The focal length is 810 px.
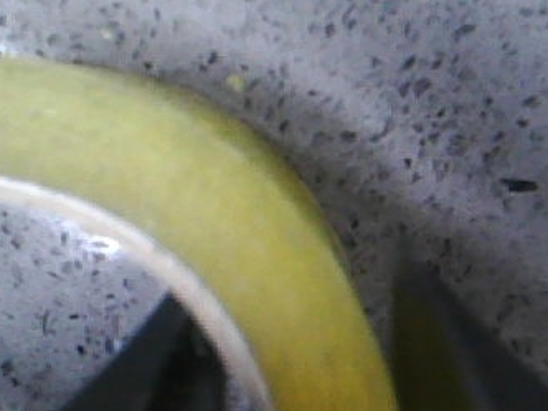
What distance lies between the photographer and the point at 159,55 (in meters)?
0.142

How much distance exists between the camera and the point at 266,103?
0.143m

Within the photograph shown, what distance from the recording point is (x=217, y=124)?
0.427 feet

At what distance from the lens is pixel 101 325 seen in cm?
14.9

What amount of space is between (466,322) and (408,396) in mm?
14

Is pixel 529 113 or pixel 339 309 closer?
pixel 339 309

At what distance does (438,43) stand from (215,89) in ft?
0.133

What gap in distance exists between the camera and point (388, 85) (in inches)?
5.64

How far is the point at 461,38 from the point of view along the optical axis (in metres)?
0.142

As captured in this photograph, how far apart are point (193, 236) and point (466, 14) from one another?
0.073m

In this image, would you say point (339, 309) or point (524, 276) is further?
point (524, 276)

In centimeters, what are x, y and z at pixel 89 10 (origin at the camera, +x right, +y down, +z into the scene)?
(-3.2, -3.4, 14.1)

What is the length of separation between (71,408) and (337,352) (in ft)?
0.099

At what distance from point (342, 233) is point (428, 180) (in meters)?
0.018

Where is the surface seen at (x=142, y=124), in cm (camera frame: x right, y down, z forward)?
(-1.6, -1.0, 9.6)

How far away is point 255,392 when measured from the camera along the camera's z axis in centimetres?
9.7

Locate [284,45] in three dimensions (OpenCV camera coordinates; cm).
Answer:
(0.2, -2.8, 14.2)

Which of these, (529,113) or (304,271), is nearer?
(304,271)

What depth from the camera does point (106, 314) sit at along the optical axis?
0.487 ft

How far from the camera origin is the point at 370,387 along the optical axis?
0.099m

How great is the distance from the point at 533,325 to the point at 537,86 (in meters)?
0.043
